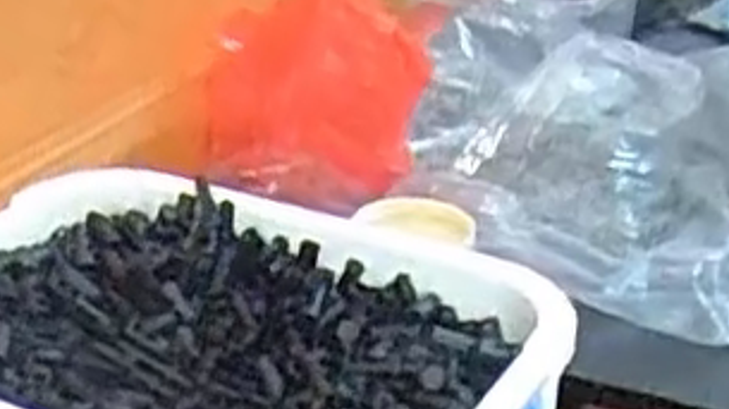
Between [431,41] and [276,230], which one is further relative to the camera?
[431,41]

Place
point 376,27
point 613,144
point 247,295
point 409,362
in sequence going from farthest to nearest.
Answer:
point 613,144
point 376,27
point 247,295
point 409,362

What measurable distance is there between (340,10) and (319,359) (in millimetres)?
289

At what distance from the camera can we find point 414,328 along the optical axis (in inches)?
20.56

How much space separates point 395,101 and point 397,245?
0.857 feet

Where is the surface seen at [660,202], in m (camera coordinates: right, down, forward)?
(0.185, -0.002, 0.841)

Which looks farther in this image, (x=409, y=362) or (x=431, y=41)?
(x=431, y=41)

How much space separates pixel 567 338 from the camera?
495 mm

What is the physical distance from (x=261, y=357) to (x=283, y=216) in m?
0.065

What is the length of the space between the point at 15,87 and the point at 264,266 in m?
0.178

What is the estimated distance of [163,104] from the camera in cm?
78.2

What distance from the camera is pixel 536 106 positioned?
34.64 inches

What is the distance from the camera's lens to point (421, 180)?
2.679 ft

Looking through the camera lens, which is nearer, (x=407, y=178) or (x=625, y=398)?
(x=625, y=398)

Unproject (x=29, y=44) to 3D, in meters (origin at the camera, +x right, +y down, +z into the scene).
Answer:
(-0.168, -0.080, 0.660)

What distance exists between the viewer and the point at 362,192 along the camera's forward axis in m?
0.822

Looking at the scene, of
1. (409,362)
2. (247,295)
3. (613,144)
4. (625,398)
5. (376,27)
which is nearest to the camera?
(409,362)

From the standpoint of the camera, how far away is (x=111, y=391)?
50.6 cm

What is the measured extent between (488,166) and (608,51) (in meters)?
0.115

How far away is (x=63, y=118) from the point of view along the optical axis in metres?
0.693

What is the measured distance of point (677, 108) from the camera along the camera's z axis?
88.1cm

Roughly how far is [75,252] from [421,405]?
0.542 feet

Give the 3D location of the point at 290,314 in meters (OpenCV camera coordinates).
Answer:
(-0.031, 0.046, 0.552)
